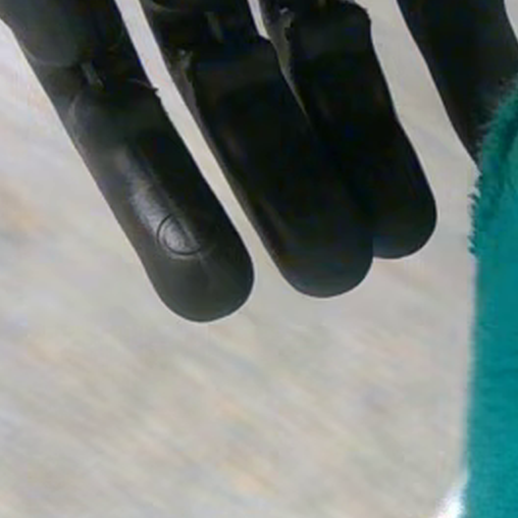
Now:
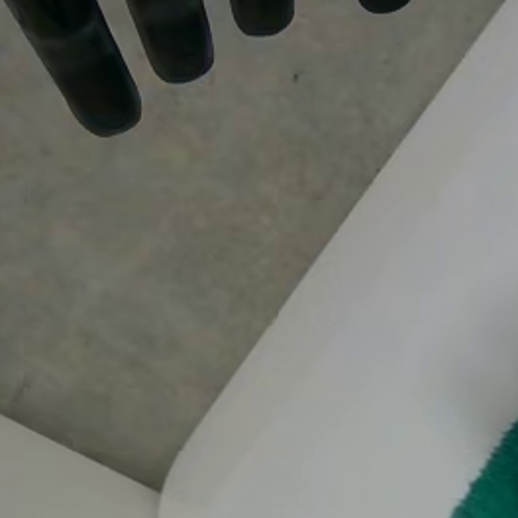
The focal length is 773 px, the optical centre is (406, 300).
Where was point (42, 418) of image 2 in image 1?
out of view
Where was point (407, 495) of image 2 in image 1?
out of view
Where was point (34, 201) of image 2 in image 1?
out of view
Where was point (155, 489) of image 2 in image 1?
out of view
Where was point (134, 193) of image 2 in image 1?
out of view
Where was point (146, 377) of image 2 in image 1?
out of view
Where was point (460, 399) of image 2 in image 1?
out of view
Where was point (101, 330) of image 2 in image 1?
out of view
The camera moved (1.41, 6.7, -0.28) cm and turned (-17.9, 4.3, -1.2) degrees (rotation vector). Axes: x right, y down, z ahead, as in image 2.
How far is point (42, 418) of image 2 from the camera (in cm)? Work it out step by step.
In image 1: out of view, so can't triangulate
Depth ≈ 63.5 cm
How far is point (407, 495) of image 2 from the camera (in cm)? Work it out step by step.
In image 1: out of view, so can't triangulate
Depth ≈ 31.2 cm
